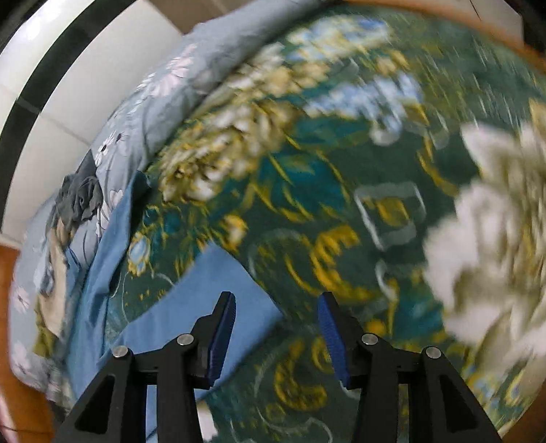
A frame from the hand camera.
Q: What's nearer the camera in this picture, the spot at pixel x=238, y=343 or the spot at pixel x=157, y=88? Answer in a sentence.
A: The spot at pixel x=238, y=343 is closer.
Q: What's the z-distance of the spot at pixel x=281, y=352 from the camera? Tell me briefly.
A: Roughly 0.151m.
Q: Roughly how far is the spot at pixel x=157, y=88 from the spot at pixel x=140, y=263 in the actual scene? Tell me briefly.
A: Roughly 0.366m in a straight line.
Q: Depth comparison between the spot at pixel x=137, y=220 and the spot at pixel x=364, y=242: which is farther? Answer in a sentence.
A: That would be the spot at pixel x=137, y=220.
Q: How far is the spot at pixel x=332, y=388 from where the picture was taken? Tell me briefly.
A: Estimated at 0.123m.
